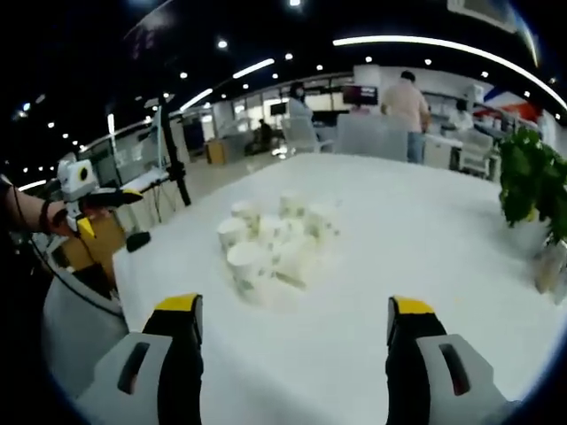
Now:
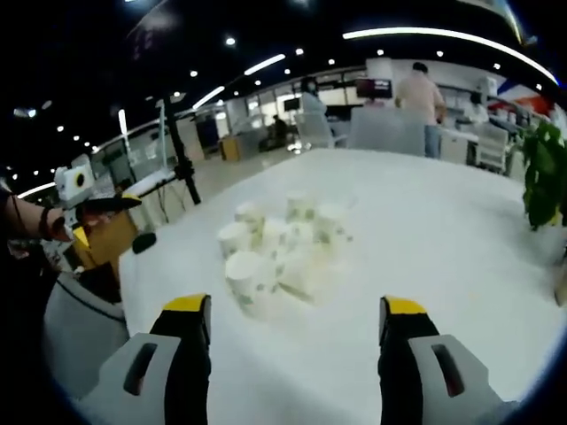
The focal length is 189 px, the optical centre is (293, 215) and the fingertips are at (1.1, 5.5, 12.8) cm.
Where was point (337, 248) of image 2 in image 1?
[326, 241]
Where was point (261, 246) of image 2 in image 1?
[258, 239]
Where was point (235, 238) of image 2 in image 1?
[234, 231]
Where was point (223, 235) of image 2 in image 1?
[222, 228]
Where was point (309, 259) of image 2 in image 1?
[302, 250]
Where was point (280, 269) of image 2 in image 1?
[276, 259]
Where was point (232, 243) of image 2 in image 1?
[231, 236]
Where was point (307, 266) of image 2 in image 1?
[301, 257]
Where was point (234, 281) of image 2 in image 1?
[236, 267]
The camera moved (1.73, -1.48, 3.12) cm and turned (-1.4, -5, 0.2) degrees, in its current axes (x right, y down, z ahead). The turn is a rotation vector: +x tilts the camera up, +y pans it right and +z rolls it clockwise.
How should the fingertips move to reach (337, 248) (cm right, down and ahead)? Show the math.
Match in image 1: (326, 241)
Lens distortion: too large to triangulate
Depth by eye ~ 29.2 cm
Right of the camera ~ 7.0 cm
Down from the camera ~ 5.2 cm
From the fingertips = (right, down, depth) - fingertips = (7.0, 5.2, 29.2) - (1.1, 5.5, 12.8) = (5.9, -0.3, 16.4) cm
Between the fingers? no
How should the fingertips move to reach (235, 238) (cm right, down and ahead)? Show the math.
Match in image 1: (234, 231)
Lens distortion: small
Without the rotation = (234, 231) rotated by (1.4, 5, -0.2) degrees = (252, 226)
Parallax in x = 252 - 235 = 17 px
Pixels from centre = 252 - 293 = -41 px
Depth = (focal length * move right - pixels from centre * move ahead) / parallax = (189 * 1.73 - (-41) * 3.12) / 17 = (326.97 - (-127.92)) / 17 = 454.89 / 17 = 26.8 cm
Right of the camera ~ -8.6 cm
Down from the camera ~ 3.4 cm
From the fingertips = (right, down, depth) - fingertips = (-8.6, 3.4, 26.8) - (1.1, 5.5, 12.8) = (-9.7, -2.1, 14.0) cm
Between the fingers? no
